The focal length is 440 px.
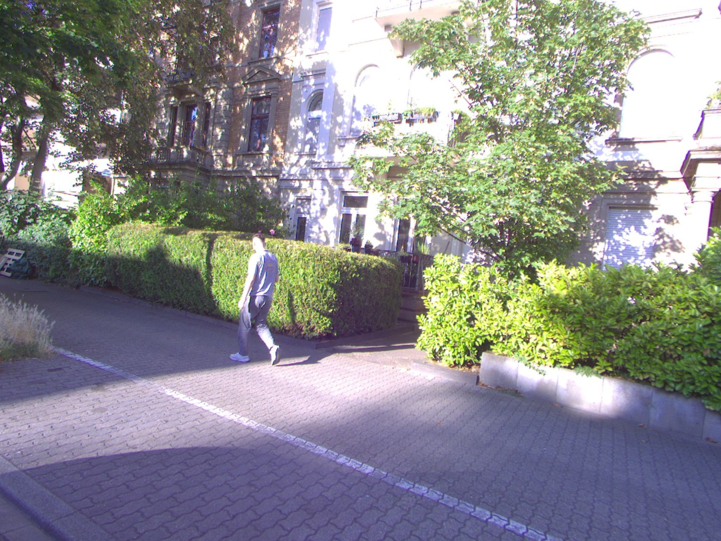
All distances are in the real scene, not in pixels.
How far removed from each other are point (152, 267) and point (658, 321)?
29.8 ft

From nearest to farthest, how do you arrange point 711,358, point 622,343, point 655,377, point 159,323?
point 711,358 < point 655,377 < point 622,343 < point 159,323

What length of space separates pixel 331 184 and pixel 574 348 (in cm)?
1074

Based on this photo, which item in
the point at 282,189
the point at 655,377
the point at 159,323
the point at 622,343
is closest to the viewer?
the point at 655,377

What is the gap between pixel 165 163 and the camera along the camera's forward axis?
19444mm

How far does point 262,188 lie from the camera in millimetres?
18471

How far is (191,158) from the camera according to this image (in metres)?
19.2

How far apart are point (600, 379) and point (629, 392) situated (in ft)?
1.08

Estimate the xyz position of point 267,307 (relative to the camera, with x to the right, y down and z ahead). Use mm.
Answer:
(-1291, 498, 6120)

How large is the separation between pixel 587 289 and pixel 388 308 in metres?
4.43

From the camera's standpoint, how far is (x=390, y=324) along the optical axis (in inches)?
397

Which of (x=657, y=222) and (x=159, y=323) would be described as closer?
(x=159, y=323)

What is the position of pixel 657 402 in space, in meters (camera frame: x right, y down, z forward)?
(3.49, 1.49, 5.25)

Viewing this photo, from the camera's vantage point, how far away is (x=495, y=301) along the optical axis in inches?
252

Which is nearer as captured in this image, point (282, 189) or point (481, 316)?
point (481, 316)

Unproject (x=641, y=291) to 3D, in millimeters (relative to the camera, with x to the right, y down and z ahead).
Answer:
(3312, 232, 5301)

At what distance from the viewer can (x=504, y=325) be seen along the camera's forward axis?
607 centimetres

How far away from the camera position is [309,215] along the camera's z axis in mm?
17540

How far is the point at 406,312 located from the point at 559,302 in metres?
5.88

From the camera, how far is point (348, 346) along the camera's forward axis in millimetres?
8244

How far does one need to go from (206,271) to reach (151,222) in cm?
492

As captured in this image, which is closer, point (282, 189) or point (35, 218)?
point (35, 218)

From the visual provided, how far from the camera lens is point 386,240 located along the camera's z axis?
13.8 metres
